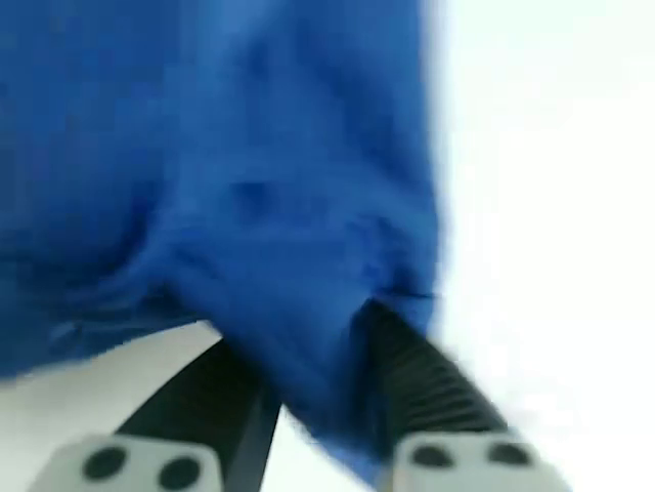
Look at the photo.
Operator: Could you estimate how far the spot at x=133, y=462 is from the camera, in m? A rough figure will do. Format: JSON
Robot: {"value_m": 0.07}
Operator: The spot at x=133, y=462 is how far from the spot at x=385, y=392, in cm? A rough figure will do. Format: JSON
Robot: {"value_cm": 5}
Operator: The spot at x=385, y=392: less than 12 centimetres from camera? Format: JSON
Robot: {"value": true}
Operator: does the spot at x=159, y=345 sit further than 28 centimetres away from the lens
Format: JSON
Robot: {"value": false}
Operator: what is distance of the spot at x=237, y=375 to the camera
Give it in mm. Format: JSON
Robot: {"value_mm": 101}
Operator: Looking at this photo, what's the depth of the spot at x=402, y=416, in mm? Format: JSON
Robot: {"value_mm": 87}
